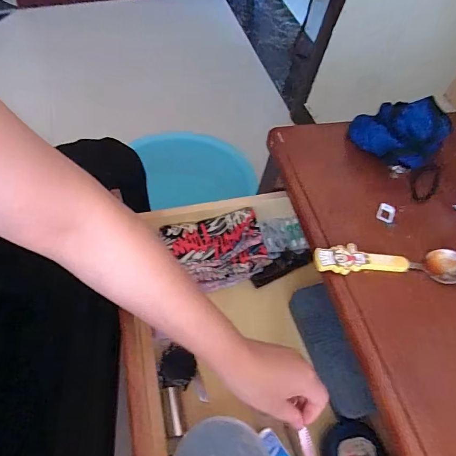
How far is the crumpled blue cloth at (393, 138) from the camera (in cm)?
47.4
